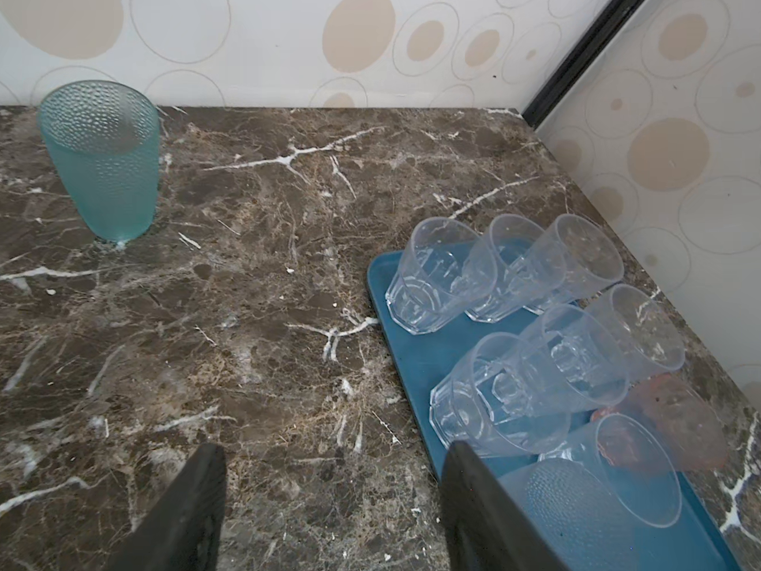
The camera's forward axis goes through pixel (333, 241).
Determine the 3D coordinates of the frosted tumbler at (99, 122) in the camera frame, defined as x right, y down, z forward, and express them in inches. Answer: [-7.5, -3.7, 12.5]
